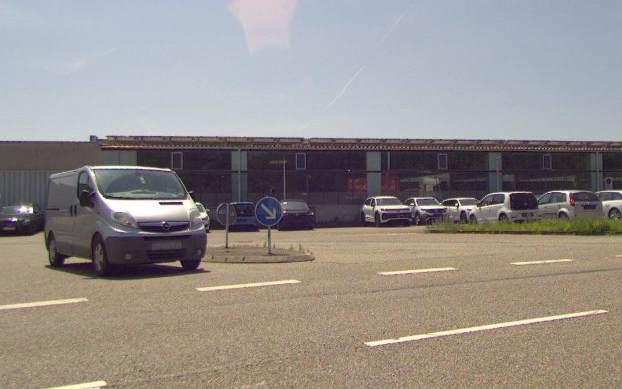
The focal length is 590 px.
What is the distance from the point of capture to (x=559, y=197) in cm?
2334

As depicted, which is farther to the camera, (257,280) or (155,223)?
(155,223)

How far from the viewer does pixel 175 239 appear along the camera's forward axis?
413 inches

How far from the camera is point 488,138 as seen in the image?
3996cm

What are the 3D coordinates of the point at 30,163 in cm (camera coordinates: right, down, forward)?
(-1548, -164, 3306)

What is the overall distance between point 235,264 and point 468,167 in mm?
29266

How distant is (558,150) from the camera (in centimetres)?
4387

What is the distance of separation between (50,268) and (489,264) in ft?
27.3

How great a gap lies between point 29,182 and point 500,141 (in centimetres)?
2966

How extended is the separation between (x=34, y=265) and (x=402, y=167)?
2751 centimetres

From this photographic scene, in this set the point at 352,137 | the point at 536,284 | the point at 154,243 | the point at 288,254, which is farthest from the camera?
the point at 352,137

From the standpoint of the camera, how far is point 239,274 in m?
9.41

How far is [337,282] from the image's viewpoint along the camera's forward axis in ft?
28.3

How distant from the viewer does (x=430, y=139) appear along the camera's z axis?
39.3 meters

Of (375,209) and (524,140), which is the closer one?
(375,209)

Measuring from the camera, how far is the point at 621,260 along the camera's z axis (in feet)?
36.1

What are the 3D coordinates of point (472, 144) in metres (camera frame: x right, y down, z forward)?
(10.58, -3.13, 38.10)

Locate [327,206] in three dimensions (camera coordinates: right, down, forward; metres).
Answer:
(1.04, 0.70, 36.30)

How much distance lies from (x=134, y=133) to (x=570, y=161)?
3011 centimetres

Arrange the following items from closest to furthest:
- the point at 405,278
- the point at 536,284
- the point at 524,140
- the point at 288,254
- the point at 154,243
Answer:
the point at 536,284
the point at 405,278
the point at 154,243
the point at 288,254
the point at 524,140

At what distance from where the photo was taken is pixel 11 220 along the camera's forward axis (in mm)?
28003

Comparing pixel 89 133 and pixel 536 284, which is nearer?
pixel 536 284

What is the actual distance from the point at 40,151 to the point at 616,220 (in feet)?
94.7
